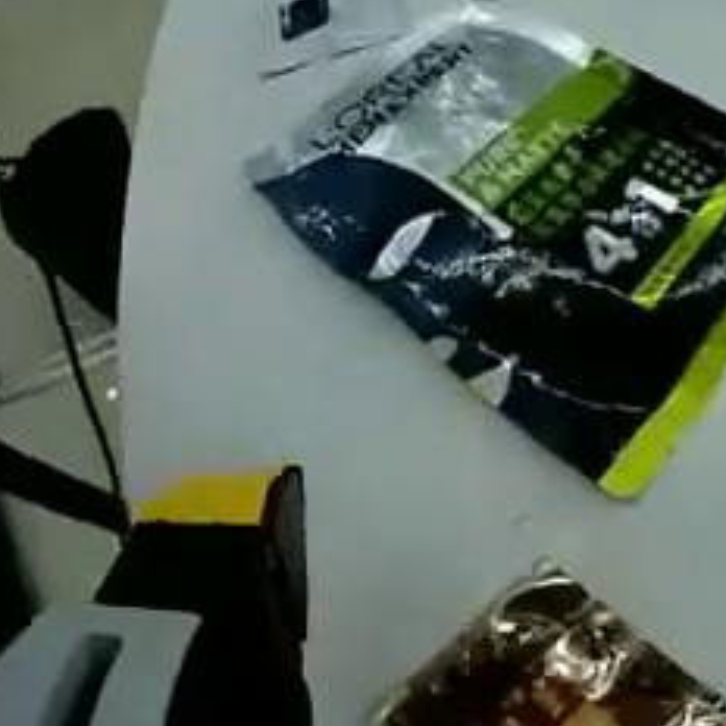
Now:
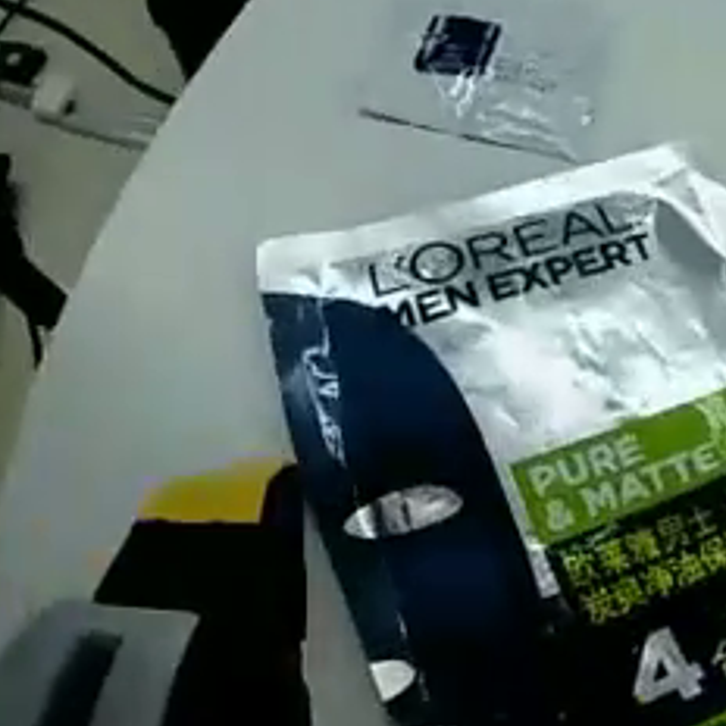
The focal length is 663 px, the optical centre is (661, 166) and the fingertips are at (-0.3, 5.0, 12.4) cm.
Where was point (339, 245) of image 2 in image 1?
[289, 141]
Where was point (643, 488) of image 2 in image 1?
[532, 158]
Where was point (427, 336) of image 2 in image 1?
[365, 151]
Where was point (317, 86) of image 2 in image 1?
[225, 82]
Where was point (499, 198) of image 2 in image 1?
[370, 71]
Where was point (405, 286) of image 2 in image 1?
[338, 135]
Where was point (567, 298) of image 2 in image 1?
[436, 91]
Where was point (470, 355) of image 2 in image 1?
[396, 144]
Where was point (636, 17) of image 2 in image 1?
out of view
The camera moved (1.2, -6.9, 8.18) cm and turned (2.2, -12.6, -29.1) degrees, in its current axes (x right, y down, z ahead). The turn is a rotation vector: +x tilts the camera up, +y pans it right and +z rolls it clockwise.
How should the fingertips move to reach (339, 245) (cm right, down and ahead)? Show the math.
Same point in image 1: (289, 141)
Lens distortion: too large to triangulate
Estimated depth ≈ 14.3 cm
Right of the camera ≈ -7.6 cm
Down from the camera ≈ 1.9 cm
Offset = (right, down, depth) - fingertips = (-7.6, 1.9, 14.3) - (-0.3, 5.0, 12.4) = (-7.3, -3.1, 1.9) cm
Is that point where the fingertips would close? no
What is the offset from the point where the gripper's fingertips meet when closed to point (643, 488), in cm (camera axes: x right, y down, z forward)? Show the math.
Same point in image 1: (532, 158)
Lens distortion: too large to triangulate
Estimated depth ≈ 12.5 cm
Right of the camera ≈ -0.4 cm
Down from the camera ≈ 6.6 cm
Offset = (right, down, depth) - fingertips = (-0.4, 6.6, 12.5) - (-0.3, 5.0, 12.4) = (-0.1, 1.6, 0.1) cm
Is that point where the fingertips would close? maybe
